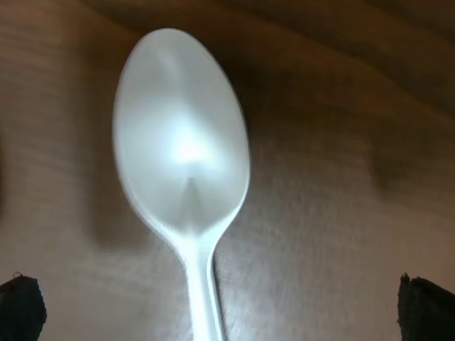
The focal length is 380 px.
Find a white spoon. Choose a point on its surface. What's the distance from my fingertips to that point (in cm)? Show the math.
Where the fingertips would meet: at (211, 299), depth ≈ 9.5 cm
White spoon: at (180, 133), depth ≈ 10.7 cm
Ahead = object depth − fingertip depth = 10.7 − 9.5 = 1.2 cm
Right of the fingertips ≈ -0.9 cm
Down from the fingertips ≈ -4.2 cm
Total distance = √(ahead² + right² + down²) = √(1.2² + (-0.9)² + (-4.2)²) = 4.5 cm
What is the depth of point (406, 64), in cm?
11.2
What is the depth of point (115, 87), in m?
0.116
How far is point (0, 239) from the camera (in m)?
0.129
